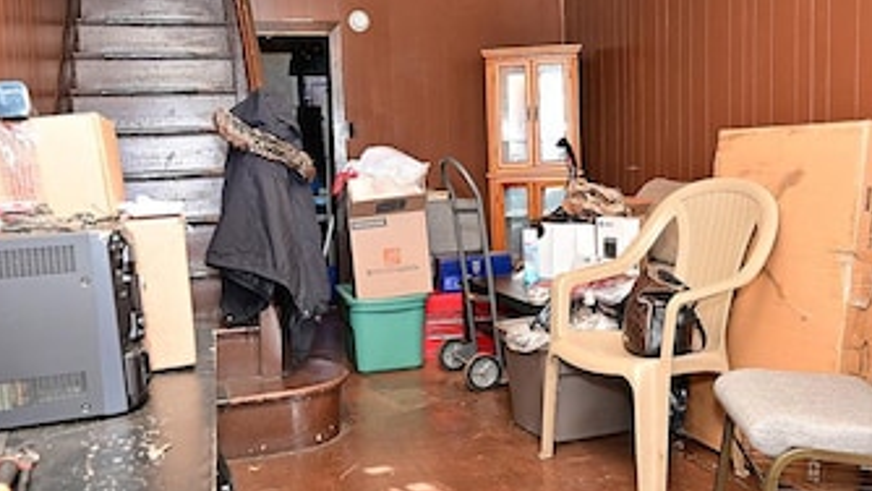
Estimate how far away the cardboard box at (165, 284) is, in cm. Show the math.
Edge pixels: (153, 216), (173, 370)
Real size ≈ 37.8 cm
Apparent size = sqrt((173 - 153)^2 + (370 - 216)^2) = 155 px
Focal length ≈ 770 px
Distance = focal length * real size / apparent size = 770 * 37.8 / 155 = 187.8 cm
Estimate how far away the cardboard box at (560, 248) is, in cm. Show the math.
Edge pixels: (522, 252), (598, 252)
Real size ≈ 36.7 cm
Apparent size = 598 - 522 = 76 px
Distance = focal length * real size / apparent size = 770 * 36.7 / 76 = 371.8 cm
